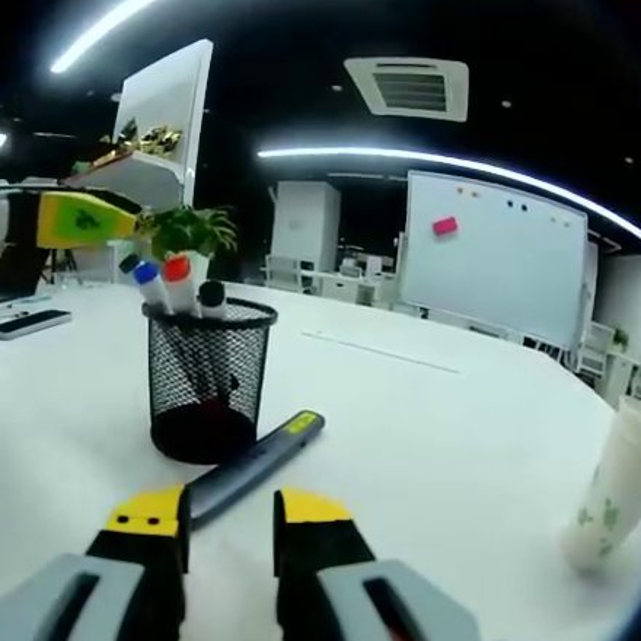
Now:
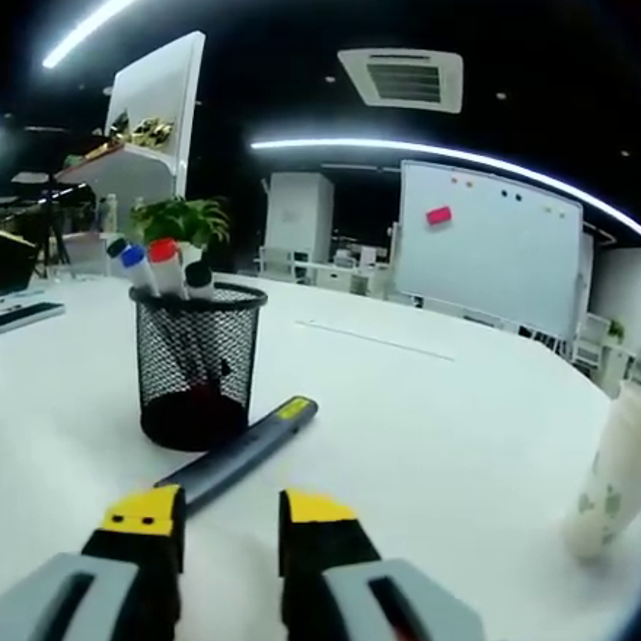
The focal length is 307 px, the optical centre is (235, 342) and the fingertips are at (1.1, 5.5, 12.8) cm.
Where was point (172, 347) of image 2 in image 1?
[185, 364]
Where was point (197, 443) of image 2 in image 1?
[206, 456]
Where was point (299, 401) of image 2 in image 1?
[306, 415]
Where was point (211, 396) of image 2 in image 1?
[221, 411]
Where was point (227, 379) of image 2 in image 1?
[237, 395]
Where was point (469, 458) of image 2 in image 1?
[472, 470]
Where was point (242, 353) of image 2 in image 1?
[252, 370]
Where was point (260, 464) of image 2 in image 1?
[268, 479]
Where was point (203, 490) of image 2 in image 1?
[211, 503]
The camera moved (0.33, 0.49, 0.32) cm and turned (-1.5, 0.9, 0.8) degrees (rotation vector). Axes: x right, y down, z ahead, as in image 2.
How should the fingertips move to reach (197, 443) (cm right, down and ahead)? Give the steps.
In image 1: (206, 456)
Lens distortion: small
With the camera's turn undone = (206, 456) rotated by (1.5, -0.9, -0.8) degrees = (203, 448)
Parallax in x = 203 − 197 = 6 px, too small to triangulate
Depth by eye ≈ 18.8 cm
Right of the camera ≈ -2.4 cm
Down from the camera ≈ 6.5 cm
From the fingertips = (right, down, depth) − fingertips = (-2.4, 6.5, 18.8) − (1.1, 5.5, 12.8) = (-3.5, 1.0, 6.0) cm
Is that point where the fingertips would close? no
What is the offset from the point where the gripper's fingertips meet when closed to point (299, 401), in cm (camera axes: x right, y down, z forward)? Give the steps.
In image 1: (306, 415)
Lens distortion: small
With the camera's turn undone = (306, 415) rotated by (1.5, -0.9, -0.8) degrees = (301, 405)
Parallax in y = 405 − 401 = 4 px, too small to triangulate
Depth by eye ≈ 23.5 cm
Right of the camera = (x − centre x) × depth ÷ focal length = (299 − 235) × 23.5 ÷ 307 = 4.9 cm
Down from the camera = (y − centre y) × depth ÷ focal length = (401 − 342) × 23.5 ÷ 307 = 4.5 cm
From the fingertips = (right, down, depth) − fingertips = (4.9, 4.5, 23.5) − (1.1, 5.5, 12.8) = (3.8, -1.0, 10.7) cm
Is that point where the fingertips would close? no
